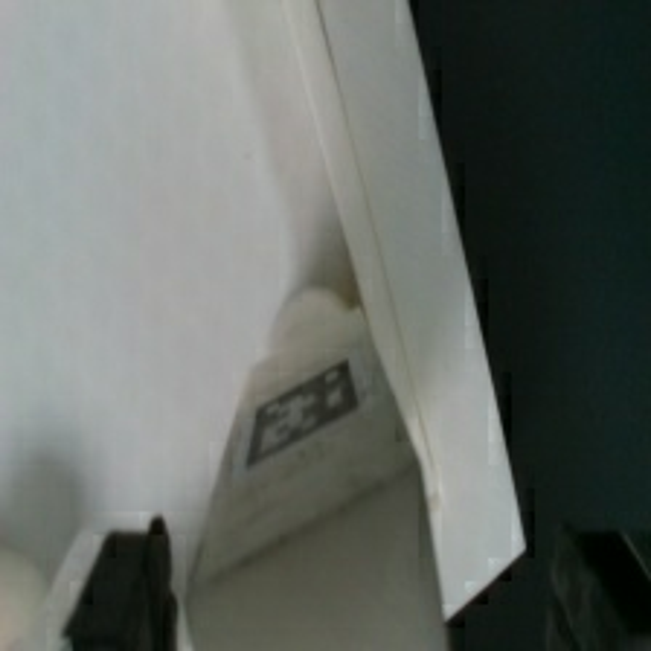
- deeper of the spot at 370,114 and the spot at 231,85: spot at 231,85
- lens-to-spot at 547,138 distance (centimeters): 14.8
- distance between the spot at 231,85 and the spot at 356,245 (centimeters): 4.9
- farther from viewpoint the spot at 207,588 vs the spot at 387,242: spot at 387,242
